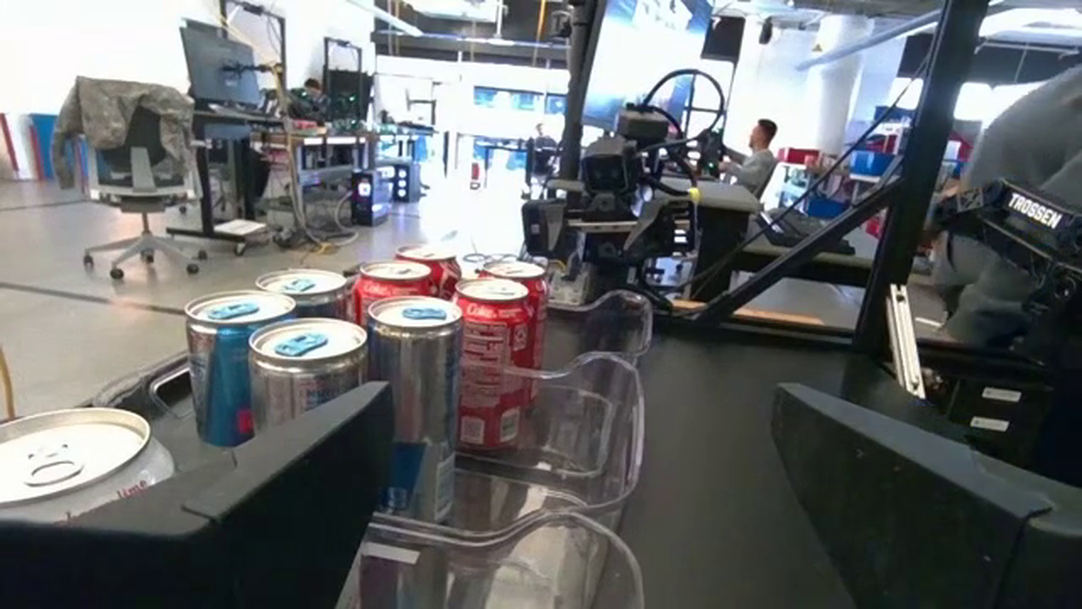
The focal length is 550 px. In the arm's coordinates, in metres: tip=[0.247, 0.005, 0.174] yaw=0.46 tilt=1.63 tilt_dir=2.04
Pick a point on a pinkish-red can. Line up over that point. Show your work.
Pinkish-red can: at (433, 256)
Going straight down, the gripper lands: below the picture
Offset right in the picture ≈ -0.106 m
Offset up in the picture ≈ 0.374 m
Picture right, in the arm's axes = (cos(yaw), sin(yaw)) = (cos(0.46), sin(0.46)) = (0.896, 0.444)
Picture up, in the arm's axes = (-sin(yaw), cos(yaw)) = (-0.444, 0.896)
Move = offset right × picture right + offset up × picture up = -0.106 × (0.896, 0.444) + 0.374 × (-0.444, 0.896) = (-0.261, 0.288) m
Goal = tip + move = (0.247, 0.005) + (-0.261, 0.288) = (-0.014, 0.293) m
Length of the move = √((-0.261)² + 0.288²) = 0.389 m
Lined up to begin with (within 0.02 m)? 0.389 ≥ 0.02, so no
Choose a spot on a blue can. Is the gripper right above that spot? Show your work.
Blue can: at (316, 288)
Going straight down, the gripper lands: below the picture
Offset right in the picture ≈ -0.151 m
Offset up in the picture ≈ 0.230 m
Picture right, in the arm's axes = (cos(yaw), sin(yaw)) = (cos(0.46), sin(0.46)) = (0.896, 0.444)
Picture up, in the arm's axes = (-sin(yaw), cos(yaw)) = (-0.444, 0.896)
Move = offset right × picture right + offset up × picture up = -0.151 × (0.896, 0.444) + 0.230 × (-0.444, 0.896) = (-0.237, 0.139) m
Goal = tip + move = (0.247, 0.005) + (-0.237, 0.139) = (0.010, 0.144) m
Length of the move = √((-0.237)² + 0.139²) = 0.275 m
Lined up (within 0.02 m)? 0.275 ≥ 0.02, so no
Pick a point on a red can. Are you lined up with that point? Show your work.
Red can: at (491, 298)
Going straight down, the gripper lands: below the picture
Offset right in the picture ≈ -0.046 m
Offset up in the picture ≈ 0.283 m
Picture right, in the arm's axes = (cos(yaw), sin(yaw)) = (cos(0.46), sin(0.46)) = (0.896, 0.444)
Picture up, in the arm's axes = (-sin(yaw), cos(yaw)) = (-0.444, 0.896)
Move = offset right × picture right + offset up × picture up = -0.046 × (0.896, 0.444) + 0.283 × (-0.444, 0.896) = (-0.167, 0.233) m
Goal = tip + move = (0.247, 0.005) + (-0.167, 0.233) = (0.080, 0.238) m
Length of the move = √((-0.167)² + 0.233²) = 0.287 m
Lined up (within 0.02 m)? 0.287 ≥ 0.02, so no
